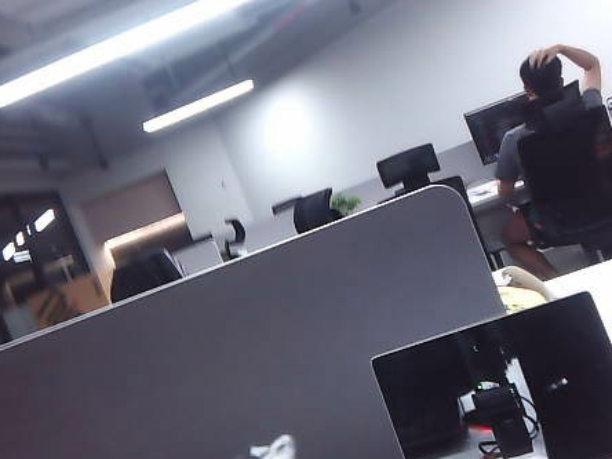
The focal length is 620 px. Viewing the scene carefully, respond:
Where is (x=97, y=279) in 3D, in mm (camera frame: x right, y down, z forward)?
(-1734, 412, 5240)

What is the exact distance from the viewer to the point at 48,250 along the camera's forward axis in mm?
5028

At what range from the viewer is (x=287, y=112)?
516.7 centimetres

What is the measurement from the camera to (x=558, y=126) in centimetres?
313.1

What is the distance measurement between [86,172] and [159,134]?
706mm

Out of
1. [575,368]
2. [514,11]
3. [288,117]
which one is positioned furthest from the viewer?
[288,117]

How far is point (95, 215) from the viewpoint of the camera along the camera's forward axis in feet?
17.077

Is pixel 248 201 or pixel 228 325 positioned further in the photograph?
pixel 248 201

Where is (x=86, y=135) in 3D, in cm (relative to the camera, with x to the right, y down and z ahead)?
(-187.2, -79.9, 535.6)

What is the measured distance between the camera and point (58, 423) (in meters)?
0.867

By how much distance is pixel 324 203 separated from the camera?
194.8cm

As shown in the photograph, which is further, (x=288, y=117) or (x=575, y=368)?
(x=288, y=117)

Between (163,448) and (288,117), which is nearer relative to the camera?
(163,448)

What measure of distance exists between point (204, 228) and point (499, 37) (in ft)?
8.969

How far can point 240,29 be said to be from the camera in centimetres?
520.2

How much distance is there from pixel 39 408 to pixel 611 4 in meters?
4.698

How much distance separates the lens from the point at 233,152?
525.4cm

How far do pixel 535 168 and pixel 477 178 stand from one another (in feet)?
3.747

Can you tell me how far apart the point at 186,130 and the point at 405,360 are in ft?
16.064

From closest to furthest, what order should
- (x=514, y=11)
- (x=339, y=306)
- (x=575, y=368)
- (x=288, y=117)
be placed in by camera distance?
(x=575, y=368), (x=339, y=306), (x=514, y=11), (x=288, y=117)

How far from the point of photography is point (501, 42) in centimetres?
463.0

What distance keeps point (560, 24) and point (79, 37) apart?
142.53 inches

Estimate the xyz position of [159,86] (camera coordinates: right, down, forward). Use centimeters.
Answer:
(-125.3, -122.5, 534.9)
